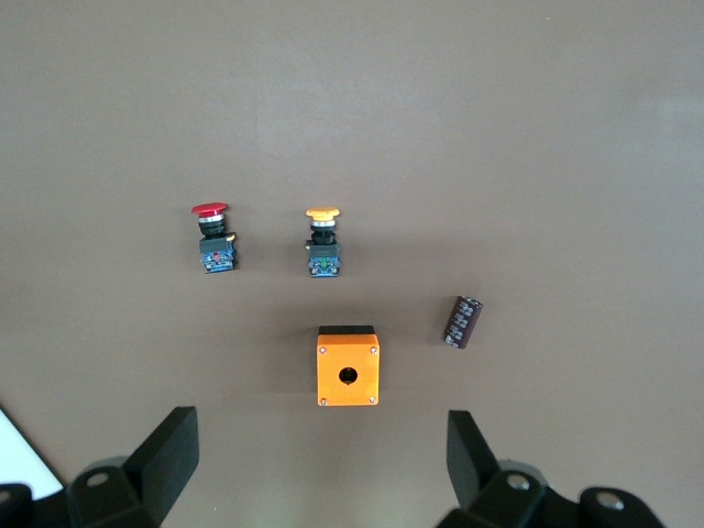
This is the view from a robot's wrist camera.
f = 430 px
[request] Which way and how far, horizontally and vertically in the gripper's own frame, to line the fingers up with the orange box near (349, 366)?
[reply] Shift 0.007 m right and 0.097 m down.
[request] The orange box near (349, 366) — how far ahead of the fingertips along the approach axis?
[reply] Still 0.326 m.
